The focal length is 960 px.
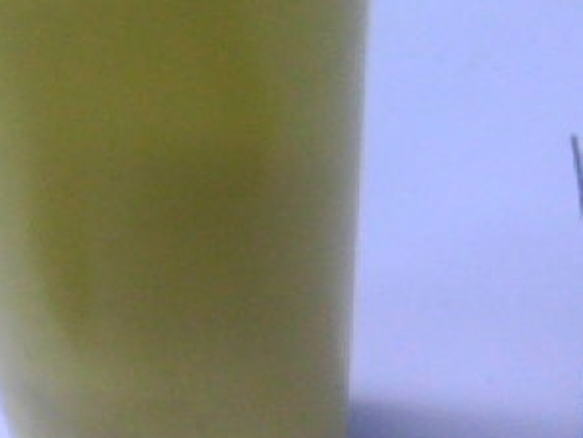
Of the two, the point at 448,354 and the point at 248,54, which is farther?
the point at 448,354

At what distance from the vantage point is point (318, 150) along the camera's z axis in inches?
4.91

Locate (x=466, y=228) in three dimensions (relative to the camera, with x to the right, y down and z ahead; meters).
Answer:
(0.049, 0.003, 0.274)

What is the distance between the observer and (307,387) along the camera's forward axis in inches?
6.21

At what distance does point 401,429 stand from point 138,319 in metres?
0.112

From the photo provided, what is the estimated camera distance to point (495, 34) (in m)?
0.345

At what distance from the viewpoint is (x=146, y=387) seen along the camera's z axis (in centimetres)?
13.8

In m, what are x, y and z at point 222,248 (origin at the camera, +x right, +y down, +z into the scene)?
(-0.009, 0.004, 0.124)

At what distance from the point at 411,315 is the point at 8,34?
16.8cm

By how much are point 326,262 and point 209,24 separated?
2.02 inches

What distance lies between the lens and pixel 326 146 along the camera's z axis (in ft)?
0.413

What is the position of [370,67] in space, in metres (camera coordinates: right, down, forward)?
(0.027, -0.052, 0.332)

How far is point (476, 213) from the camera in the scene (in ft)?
0.913

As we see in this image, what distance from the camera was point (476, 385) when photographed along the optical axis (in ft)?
0.767

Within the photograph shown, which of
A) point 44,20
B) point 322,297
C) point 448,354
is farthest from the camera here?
point 448,354

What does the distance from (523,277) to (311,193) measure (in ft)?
0.476

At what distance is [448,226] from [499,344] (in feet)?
0.142

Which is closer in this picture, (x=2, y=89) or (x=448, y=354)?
(x=2, y=89)

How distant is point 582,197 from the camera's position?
0.930ft

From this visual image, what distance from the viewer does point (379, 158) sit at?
0.296 meters

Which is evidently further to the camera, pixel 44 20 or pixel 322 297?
pixel 322 297

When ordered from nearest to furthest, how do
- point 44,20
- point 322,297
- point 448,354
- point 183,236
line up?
point 44,20 → point 183,236 → point 322,297 → point 448,354

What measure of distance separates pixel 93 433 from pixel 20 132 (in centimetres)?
5.8
